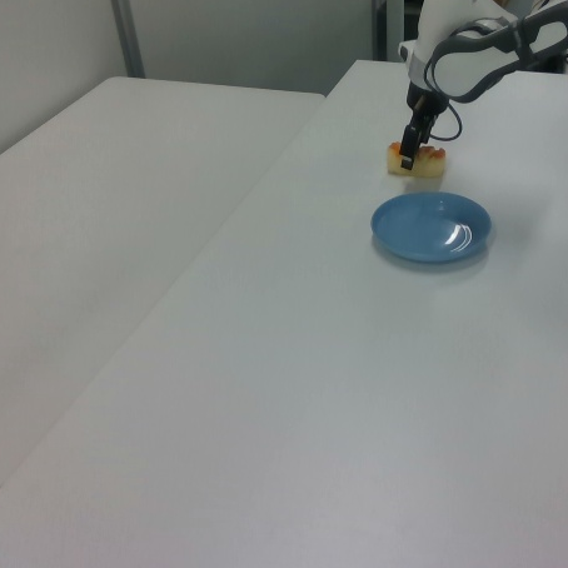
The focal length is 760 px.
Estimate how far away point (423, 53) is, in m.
1.259
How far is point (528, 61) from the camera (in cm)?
107.9
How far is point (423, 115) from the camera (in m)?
1.342
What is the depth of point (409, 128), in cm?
133.7
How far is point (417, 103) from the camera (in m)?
1.331
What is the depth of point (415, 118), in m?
1.351
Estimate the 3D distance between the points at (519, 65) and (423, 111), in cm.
26.8
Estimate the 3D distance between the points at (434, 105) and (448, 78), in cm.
17.9
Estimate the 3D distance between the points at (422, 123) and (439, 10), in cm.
21.4
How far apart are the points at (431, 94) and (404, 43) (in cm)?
10.8
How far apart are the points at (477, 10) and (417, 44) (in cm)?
12.2
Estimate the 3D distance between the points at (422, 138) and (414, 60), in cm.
14.9
